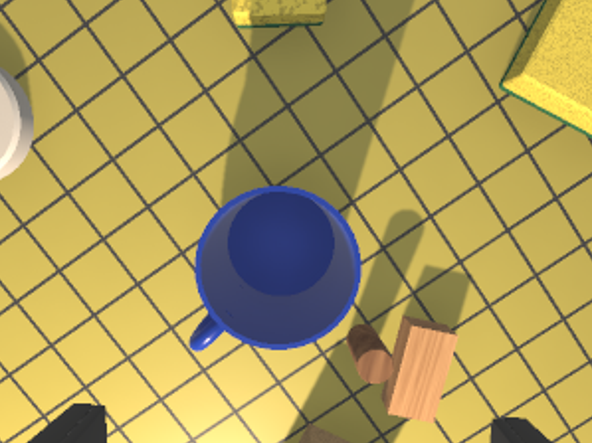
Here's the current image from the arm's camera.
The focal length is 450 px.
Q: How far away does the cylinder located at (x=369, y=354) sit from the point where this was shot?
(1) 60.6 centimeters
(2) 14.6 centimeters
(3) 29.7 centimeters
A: (3) 29.7 centimeters
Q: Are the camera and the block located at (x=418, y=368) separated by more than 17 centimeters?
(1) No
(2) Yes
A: (2) Yes
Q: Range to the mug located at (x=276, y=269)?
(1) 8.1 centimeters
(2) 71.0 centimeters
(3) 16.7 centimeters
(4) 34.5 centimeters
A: (4) 34.5 centimeters
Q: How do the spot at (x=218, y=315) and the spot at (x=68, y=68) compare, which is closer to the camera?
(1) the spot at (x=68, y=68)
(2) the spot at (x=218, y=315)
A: (2) the spot at (x=218, y=315)
